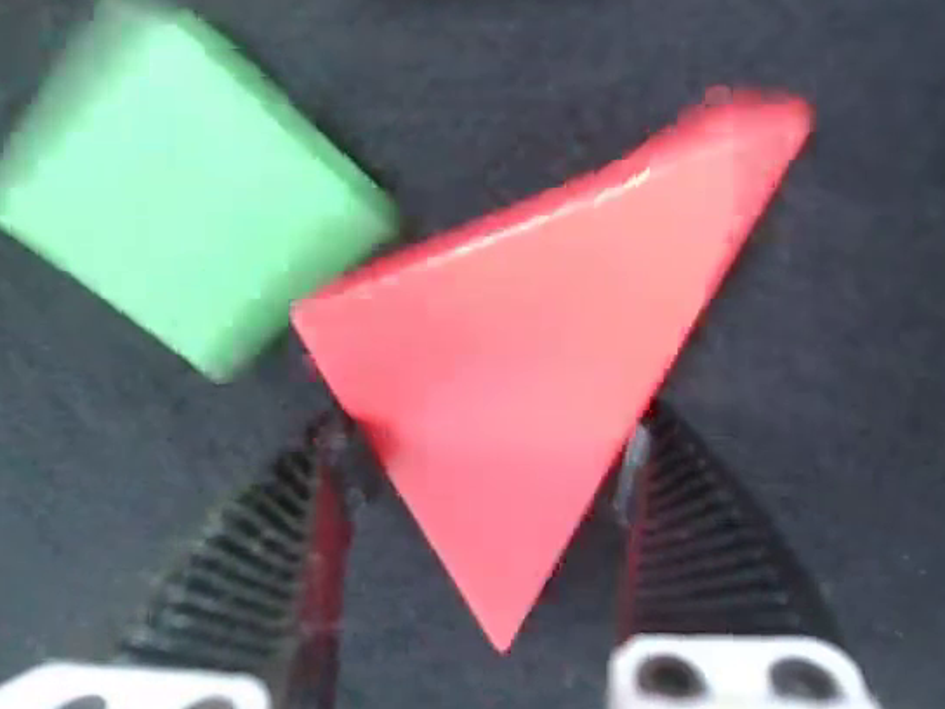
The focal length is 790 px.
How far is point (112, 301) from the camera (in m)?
0.107
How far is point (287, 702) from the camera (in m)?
0.080
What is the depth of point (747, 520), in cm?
9.6
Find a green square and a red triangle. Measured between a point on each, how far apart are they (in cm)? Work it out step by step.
Green square: pixel (172, 242), depth: about 10.3 cm
Red triangle: pixel (534, 346), depth: about 10.8 cm
Difference in the image plane: about 4.9 cm
Depth difference = 10.8 - 10.3 = 0.5 cm
Total distance = sqrt(difference in the image plane^2 + depth difference^2) = sqrt(4.9^2 + 0.5^2) = 4.9 cm
